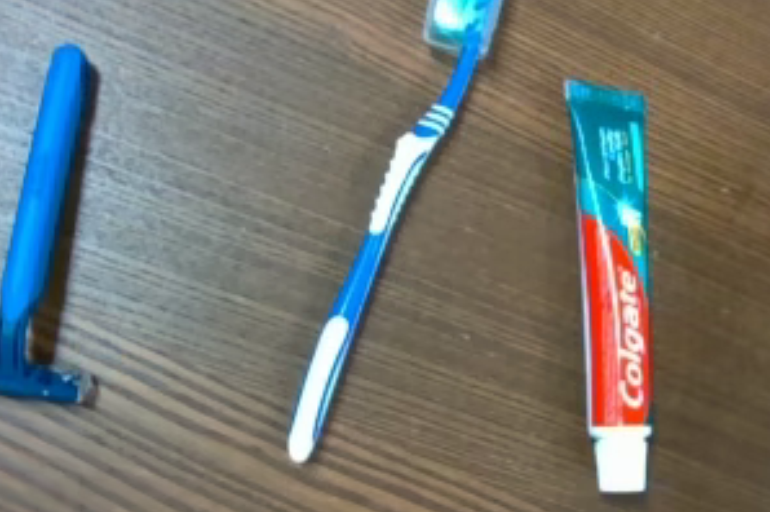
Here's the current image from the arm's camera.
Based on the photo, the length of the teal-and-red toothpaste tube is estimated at 5.6 in.
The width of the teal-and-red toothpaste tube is 0.9 in.
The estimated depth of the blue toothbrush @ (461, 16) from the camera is 11.3 in.
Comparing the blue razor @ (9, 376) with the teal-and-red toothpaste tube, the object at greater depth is the teal-and-red toothpaste tube.
